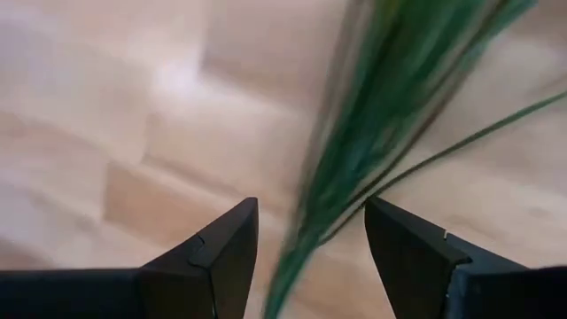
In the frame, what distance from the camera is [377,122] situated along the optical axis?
0.352 ft

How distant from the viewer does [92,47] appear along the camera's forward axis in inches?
5.21

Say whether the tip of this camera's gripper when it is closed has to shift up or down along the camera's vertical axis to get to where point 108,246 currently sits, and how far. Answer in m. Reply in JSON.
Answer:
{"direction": "down", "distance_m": 0.030}

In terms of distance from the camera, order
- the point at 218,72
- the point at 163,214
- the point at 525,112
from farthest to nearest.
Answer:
the point at 163,214, the point at 218,72, the point at 525,112

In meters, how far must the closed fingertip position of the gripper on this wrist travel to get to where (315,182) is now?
0.015

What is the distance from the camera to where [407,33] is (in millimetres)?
98

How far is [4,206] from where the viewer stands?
0.179m

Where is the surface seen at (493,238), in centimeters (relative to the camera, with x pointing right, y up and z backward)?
(7.7, -2.9, -10.7)

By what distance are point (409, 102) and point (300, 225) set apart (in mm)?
67

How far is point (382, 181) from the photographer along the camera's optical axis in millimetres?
112

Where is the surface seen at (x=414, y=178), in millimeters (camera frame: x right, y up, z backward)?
(48, -6, -109)

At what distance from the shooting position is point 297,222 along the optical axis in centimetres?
12.7

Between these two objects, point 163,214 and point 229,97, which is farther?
point 163,214

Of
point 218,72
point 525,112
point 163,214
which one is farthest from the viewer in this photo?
point 163,214

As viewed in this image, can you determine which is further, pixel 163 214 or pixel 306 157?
pixel 163 214

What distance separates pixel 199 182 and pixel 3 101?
12.4 centimetres

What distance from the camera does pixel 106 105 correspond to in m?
0.138

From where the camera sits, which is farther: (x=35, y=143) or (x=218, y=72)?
(x=35, y=143)

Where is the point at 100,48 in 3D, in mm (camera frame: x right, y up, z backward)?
(-86, 52, -131)

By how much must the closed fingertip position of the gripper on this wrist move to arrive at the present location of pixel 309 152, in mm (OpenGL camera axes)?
(-2, 22, -8)

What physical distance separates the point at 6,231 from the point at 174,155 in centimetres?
14.6

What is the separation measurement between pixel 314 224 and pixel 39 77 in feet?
0.513

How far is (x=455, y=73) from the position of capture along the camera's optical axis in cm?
9.7

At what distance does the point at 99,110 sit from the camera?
14.0cm

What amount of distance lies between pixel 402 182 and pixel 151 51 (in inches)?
4.67

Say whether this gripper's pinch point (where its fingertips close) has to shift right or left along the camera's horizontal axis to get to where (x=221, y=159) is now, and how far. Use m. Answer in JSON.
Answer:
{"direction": "left", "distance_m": 0.040}

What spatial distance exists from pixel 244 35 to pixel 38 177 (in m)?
0.149
